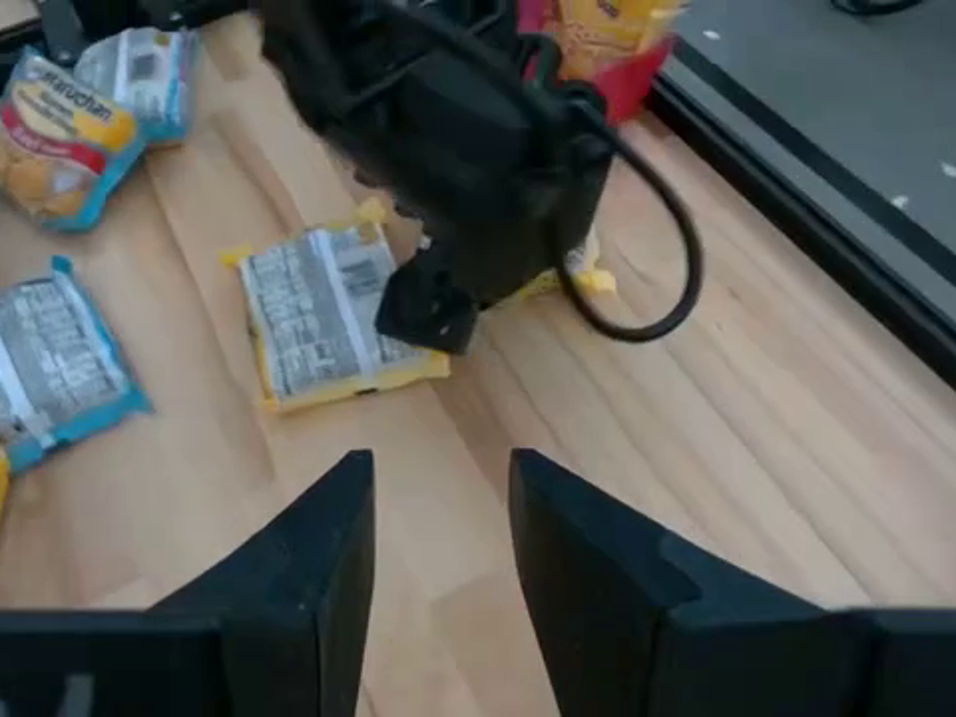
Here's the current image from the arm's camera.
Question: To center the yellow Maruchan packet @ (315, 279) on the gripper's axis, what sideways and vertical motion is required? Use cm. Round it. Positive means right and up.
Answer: -6, -4

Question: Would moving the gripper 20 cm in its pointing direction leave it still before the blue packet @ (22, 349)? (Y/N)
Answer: Y

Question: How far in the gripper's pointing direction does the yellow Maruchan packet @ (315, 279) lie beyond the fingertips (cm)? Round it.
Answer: 32

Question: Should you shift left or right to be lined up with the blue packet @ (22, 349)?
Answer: left

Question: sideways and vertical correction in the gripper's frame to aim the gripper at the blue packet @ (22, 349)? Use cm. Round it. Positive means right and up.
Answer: -25, -8

